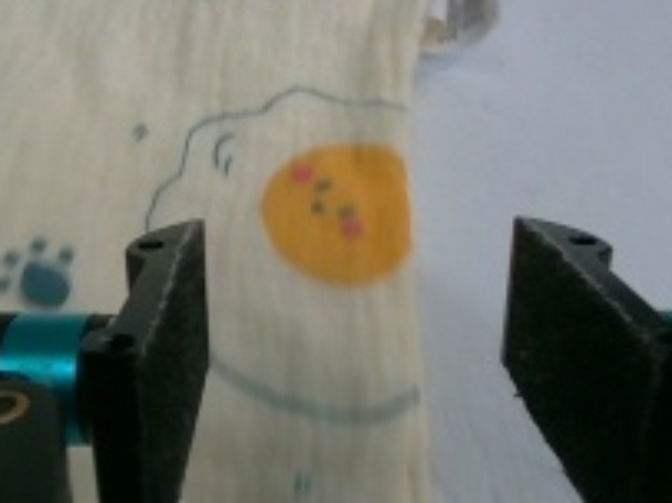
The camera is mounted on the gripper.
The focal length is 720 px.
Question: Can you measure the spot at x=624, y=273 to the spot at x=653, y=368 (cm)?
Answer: 10.3 cm

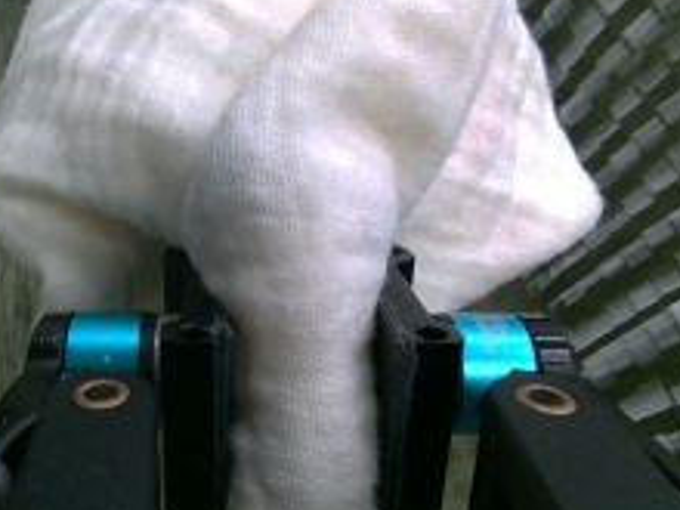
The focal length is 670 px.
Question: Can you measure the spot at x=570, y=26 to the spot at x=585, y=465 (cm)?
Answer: 19.7 cm

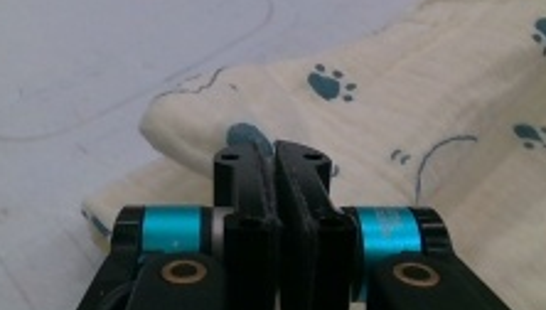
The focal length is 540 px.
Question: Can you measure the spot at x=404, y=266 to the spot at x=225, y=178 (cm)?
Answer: 3.7 cm

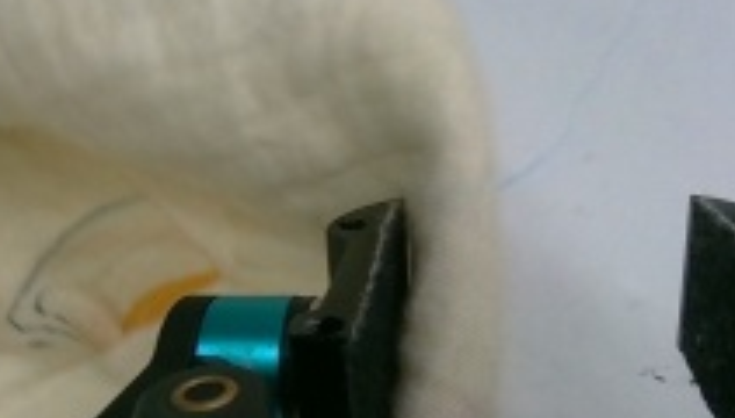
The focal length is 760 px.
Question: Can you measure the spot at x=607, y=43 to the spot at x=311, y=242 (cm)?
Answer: 10.3 cm

